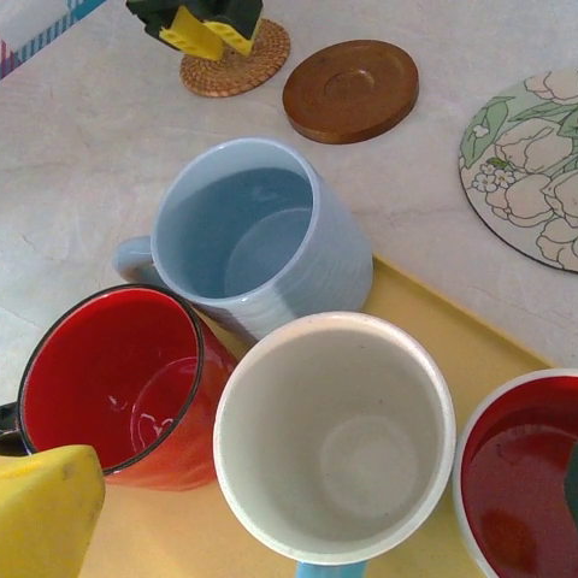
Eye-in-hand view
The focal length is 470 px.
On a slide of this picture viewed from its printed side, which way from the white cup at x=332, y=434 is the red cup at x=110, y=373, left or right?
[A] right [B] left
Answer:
B
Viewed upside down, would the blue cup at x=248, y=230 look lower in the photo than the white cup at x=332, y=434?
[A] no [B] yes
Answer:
B
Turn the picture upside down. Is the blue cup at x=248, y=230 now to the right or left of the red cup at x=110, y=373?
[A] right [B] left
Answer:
B
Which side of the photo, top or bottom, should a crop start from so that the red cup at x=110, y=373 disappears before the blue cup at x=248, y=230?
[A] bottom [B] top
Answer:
A
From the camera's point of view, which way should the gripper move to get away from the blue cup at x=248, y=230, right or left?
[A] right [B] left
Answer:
A
